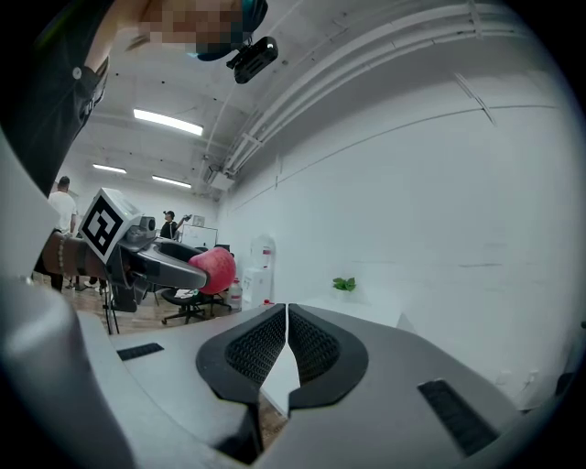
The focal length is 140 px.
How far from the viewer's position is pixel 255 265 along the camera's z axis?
5.858 ft

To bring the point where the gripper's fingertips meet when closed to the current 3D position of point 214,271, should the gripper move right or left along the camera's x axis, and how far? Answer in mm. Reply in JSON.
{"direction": "left", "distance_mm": 100}

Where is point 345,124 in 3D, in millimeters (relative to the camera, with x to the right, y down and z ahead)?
(585, -1217, 1213)

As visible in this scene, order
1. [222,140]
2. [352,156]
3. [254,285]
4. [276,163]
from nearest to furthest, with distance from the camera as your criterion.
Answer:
1. [352,156]
2. [254,285]
3. [276,163]
4. [222,140]

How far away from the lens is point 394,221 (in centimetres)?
82.6

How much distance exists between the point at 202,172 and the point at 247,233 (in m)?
2.476

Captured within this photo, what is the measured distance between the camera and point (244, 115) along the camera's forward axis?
2.133m

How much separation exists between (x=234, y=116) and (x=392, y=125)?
274.9cm

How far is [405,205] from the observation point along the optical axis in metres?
0.776

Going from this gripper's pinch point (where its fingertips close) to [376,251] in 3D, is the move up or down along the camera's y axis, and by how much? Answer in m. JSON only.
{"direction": "down", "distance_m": 0.059}

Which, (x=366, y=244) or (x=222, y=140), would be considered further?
(x=222, y=140)

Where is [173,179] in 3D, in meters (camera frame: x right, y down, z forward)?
(-3.813, -1.801, 3.482)

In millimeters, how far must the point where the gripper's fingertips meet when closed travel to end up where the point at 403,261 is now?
977

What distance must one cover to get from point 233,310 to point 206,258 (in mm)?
2479

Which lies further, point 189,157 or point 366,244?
point 189,157

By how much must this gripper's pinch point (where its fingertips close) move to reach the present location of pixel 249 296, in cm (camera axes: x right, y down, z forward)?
(-52.6, 70.8, 151.5)

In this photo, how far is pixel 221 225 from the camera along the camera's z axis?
14.643 feet

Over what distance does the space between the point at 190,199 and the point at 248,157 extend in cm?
403.3

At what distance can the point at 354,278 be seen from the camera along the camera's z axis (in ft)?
3.248

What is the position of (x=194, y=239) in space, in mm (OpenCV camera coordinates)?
(-3384, 129, 4245)

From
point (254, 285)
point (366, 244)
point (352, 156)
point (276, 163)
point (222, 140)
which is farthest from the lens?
point (222, 140)

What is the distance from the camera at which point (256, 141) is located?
1854 millimetres

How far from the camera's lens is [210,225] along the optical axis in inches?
202.57

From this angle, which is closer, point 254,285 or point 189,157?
point 254,285

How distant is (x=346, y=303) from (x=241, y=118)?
3407mm

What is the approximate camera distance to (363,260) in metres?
0.960

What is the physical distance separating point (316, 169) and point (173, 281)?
1.603 metres
